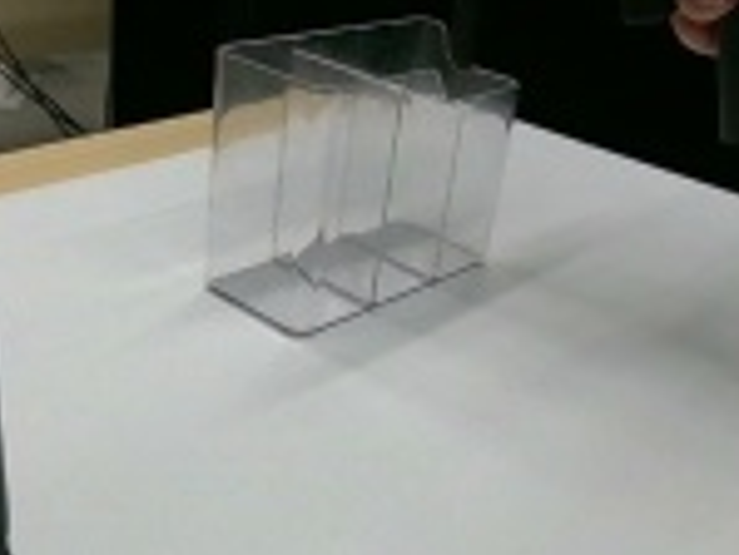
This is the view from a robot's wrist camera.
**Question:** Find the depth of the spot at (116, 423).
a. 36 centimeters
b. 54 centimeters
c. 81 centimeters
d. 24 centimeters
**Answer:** a

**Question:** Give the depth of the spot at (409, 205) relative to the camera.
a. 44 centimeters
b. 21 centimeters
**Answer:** a

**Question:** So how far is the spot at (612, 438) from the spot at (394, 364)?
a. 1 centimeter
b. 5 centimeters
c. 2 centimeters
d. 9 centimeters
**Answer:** d

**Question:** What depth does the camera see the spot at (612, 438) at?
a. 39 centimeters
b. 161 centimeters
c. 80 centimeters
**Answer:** a

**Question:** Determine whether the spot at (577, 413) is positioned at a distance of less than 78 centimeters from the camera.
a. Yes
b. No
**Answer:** a

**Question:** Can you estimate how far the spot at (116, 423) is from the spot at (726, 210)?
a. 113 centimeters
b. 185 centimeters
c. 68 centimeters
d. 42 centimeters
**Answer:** d

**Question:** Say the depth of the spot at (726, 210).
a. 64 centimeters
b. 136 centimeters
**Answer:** a

